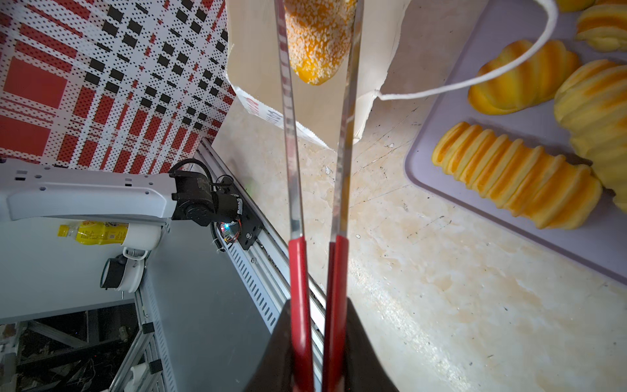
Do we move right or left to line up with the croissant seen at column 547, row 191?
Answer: Right
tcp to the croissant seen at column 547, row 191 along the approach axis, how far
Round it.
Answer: 5 inches
